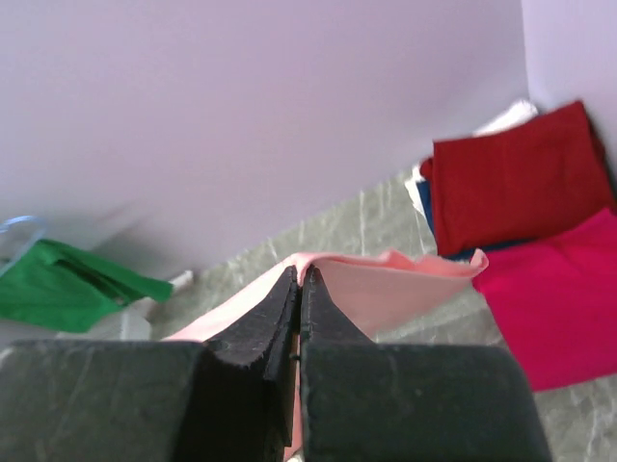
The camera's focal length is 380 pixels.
> Is the spot at pixel (x=17, y=228) nearer than 1000 mm to the camera or not? (Y/N)
Y
> From the camera, how far is the spot at pixel (x=90, y=257)? Use mm.
725
> Estimate how far from the lens the spot at pixel (x=34, y=65) is. Use mm.
512
> In this picture, how far from the camera is the spot at pixel (x=24, y=141)? Use mm.
595
> Any idea how far the spot at pixel (x=90, y=257) is from the spot at pixel (x=24, y=141)? Use mm.
236
> Is the camera more than 1000 mm away from the spot at pixel (x=589, y=438)? (Y/N)
N
> Need depth of the spot at pixel (x=597, y=348) from the camera. Use mm.
472
